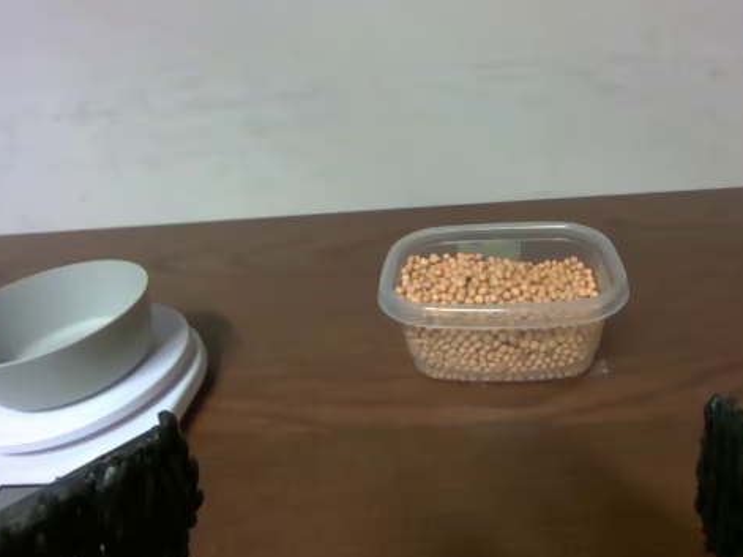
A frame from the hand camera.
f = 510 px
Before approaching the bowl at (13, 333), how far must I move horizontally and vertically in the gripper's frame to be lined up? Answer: Left: 11.5 in, down: 4.2 in
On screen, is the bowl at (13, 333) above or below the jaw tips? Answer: Above
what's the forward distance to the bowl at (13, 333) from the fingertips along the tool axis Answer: 9.0 in
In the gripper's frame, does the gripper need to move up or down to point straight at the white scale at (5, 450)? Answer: Down
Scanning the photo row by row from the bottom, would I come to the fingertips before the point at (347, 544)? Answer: No
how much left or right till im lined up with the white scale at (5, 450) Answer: Left: 9.9 in
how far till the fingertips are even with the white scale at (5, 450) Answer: 6.1 in
